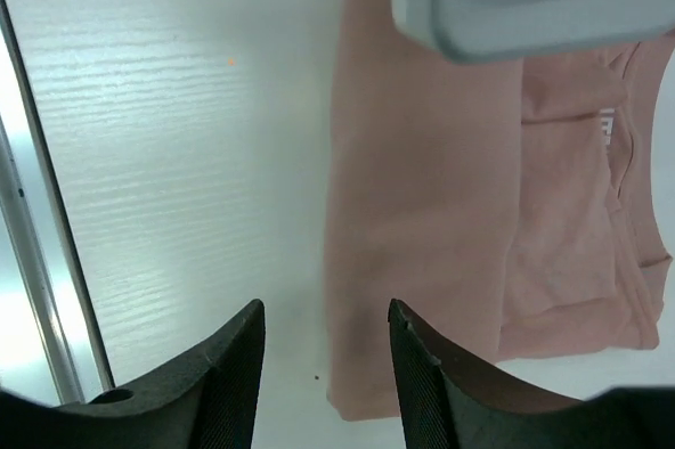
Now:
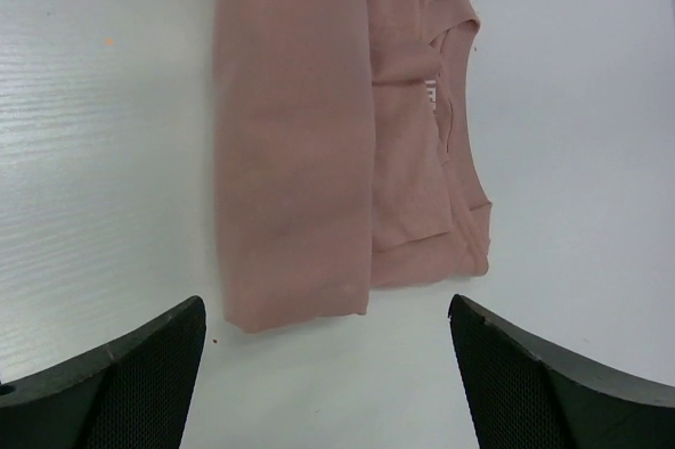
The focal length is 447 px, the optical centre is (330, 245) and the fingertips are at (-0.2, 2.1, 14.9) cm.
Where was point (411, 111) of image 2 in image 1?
[576, 153]
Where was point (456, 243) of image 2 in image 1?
[618, 310]
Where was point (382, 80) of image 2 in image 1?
[543, 118]
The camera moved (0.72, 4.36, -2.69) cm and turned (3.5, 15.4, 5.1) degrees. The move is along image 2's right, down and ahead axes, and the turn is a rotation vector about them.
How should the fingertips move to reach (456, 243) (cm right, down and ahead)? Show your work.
In image 1: (618, 310)
Lens distortion: small
With the camera's turn undone = (618, 310) rotated by (-3.5, -15.4, -5.1) degrees = (477, 311)
Parallax in y = 311 − 243 = 68 px
Pixels from centre = 311 − 245 = 66 px
Depth = (focal length × move down − pixels from centre × move ahead) ÷ parallax = (447 × 4.36 − 66 × (-2.69)) ÷ 68 = (1948.92 − (-177.54)) ÷ 68 = 2126.46 ÷ 68 = 31.3 cm
Right of the camera = (x − centre x) × depth ÷ focal length = (456 − 330) × 31.3 ÷ 447 = 8.8 cm
Down from the camera = (y − centre y) × depth ÷ focal length = (243 − 245) × 31.3 ÷ 447 = -0.1 cm
From the fingertips = (right, down, depth) − fingertips = (8.8, -0.1, 31.3) − (-0.2, 2.1, 14.9) = (9.0, -2.2, 16.4) cm
Between the fingers? no
